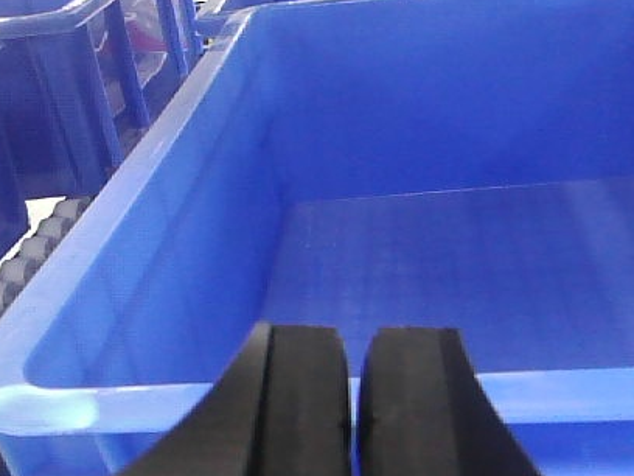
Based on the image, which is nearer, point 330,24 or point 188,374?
point 188,374

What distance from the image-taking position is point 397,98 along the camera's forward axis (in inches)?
21.98

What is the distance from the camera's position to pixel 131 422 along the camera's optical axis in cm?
17.9

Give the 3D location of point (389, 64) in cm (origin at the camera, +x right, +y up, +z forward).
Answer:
(5.2, 12.5, 54.6)

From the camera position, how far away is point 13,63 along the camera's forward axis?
2.011ft

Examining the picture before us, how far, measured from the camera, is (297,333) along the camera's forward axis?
11.5cm

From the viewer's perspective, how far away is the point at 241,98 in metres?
0.475

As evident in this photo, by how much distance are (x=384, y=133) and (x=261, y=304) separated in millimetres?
169

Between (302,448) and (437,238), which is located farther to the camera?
(437,238)

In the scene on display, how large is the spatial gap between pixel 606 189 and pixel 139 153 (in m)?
0.373

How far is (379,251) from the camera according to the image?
0.533 metres

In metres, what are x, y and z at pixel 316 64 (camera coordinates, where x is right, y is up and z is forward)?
(0.000, 0.126, 0.550)

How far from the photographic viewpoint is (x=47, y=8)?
94.3 cm

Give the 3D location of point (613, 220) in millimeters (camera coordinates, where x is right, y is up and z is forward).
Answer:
(203, 12, 524)

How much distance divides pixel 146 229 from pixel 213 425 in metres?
0.213

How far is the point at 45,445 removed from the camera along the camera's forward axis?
0.197m

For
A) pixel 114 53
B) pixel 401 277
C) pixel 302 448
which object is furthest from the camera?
pixel 114 53

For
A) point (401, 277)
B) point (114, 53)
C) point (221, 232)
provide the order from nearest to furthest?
point (221, 232)
point (401, 277)
point (114, 53)

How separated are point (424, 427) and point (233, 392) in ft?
0.080

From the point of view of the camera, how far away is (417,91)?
0.554 metres

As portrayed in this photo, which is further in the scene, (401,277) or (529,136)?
(529,136)

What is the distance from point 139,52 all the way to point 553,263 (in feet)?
1.654

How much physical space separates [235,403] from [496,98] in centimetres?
49.3
